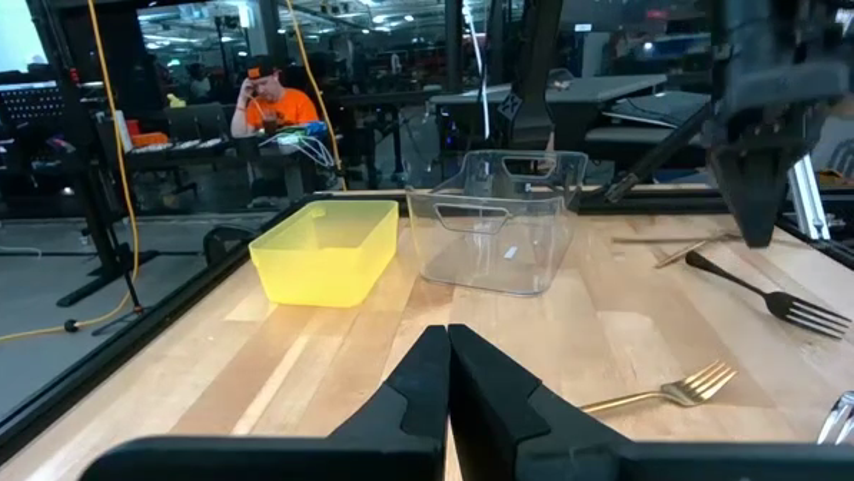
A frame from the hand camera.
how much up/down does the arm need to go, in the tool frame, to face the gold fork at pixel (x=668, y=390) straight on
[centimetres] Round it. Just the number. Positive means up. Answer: -15
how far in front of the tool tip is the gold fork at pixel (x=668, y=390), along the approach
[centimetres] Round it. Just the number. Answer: 19
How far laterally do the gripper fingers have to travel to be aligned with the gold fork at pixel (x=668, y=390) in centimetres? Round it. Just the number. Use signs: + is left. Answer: -19
